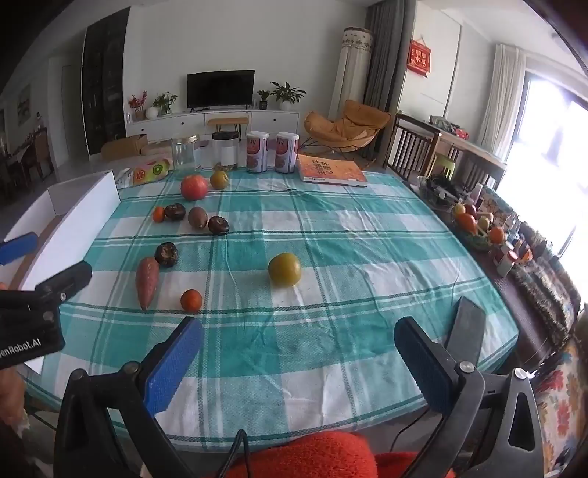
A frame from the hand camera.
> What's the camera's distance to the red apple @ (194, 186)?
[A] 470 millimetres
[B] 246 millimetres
A
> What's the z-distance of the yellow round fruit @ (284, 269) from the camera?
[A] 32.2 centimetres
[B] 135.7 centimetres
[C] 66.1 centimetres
A
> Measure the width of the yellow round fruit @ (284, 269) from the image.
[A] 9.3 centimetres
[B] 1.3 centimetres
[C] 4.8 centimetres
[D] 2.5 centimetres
C
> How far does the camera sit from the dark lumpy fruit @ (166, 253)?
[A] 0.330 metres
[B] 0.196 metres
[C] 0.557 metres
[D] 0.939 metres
A
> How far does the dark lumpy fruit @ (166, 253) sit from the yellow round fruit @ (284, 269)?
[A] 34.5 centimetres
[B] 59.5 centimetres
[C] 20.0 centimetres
C
